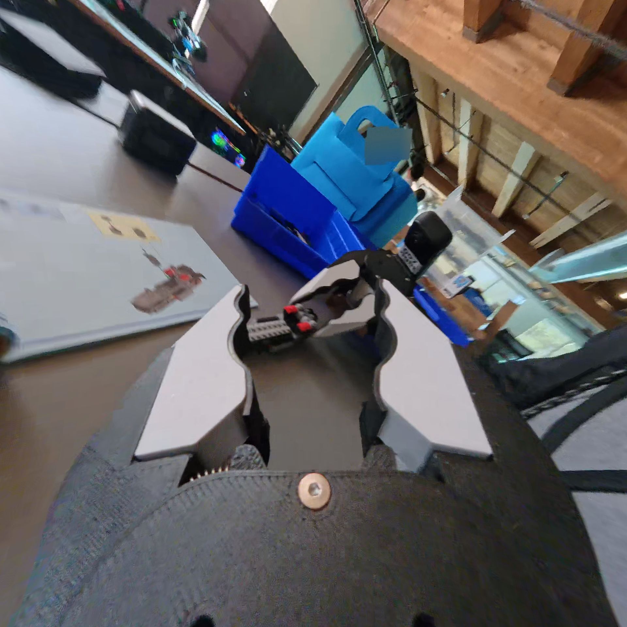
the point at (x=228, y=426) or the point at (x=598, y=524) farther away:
point at (x=598, y=524)
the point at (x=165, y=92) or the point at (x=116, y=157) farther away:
point at (x=165, y=92)
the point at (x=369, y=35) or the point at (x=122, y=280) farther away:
point at (x=369, y=35)
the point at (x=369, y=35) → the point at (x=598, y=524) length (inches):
223.5
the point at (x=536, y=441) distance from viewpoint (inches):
2.5
